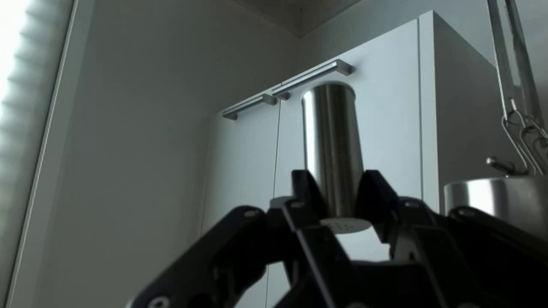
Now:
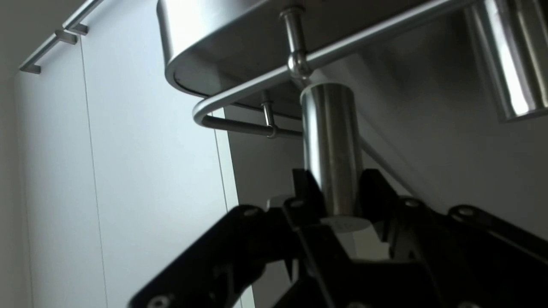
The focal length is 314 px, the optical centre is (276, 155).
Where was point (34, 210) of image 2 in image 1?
hidden
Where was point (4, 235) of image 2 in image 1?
[183, 249]
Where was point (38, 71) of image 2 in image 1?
[235, 118]
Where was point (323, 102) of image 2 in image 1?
moved
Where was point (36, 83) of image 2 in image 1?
[231, 128]
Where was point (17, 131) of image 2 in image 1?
[207, 162]
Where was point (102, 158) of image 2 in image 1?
hidden
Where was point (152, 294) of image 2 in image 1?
on the gripper
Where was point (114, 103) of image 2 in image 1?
hidden
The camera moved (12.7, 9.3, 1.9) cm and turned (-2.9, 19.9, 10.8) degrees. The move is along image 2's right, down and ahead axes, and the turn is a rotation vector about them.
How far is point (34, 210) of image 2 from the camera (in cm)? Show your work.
Same point in image 1: hidden, so can't triangulate
Depth ~ 64.5 cm
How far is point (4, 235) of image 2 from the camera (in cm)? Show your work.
Same point in image 1: (183, 249)
Lens distortion: small
With the camera's turn undone = (183, 249) rotated by (2.9, -19.9, -10.8) degrees = (71, 276)
Disparity in x = 71 - 4 = 67 px
Pixels from centre = 71 - 276 = -205 px
Depth = (focal length * move right - pixels from centre * move ahead) / disparity = (314 * 12.7 - (-205) * 1.9) / 67 = (3987.8 - (-389.5)) / 67 = 4377.3 / 67 = 65.3 cm
